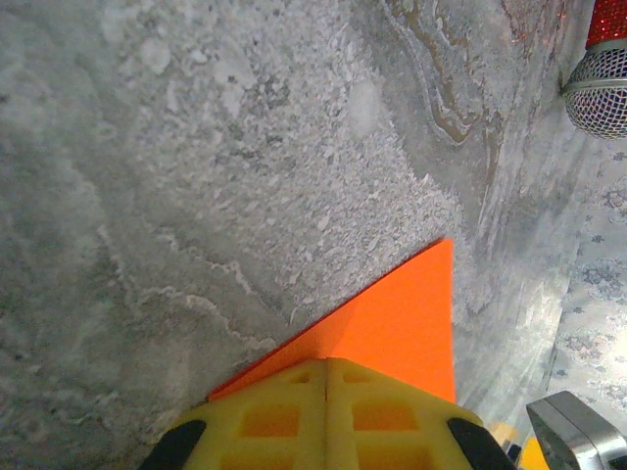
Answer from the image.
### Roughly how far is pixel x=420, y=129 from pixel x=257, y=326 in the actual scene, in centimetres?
7.0 centimetres

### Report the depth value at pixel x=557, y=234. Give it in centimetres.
33.6 centimetres

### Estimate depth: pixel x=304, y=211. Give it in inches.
3.1 inches

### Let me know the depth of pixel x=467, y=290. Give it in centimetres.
17.5 centimetres

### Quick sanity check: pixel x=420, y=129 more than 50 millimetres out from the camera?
yes

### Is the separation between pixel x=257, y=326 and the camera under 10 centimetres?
yes

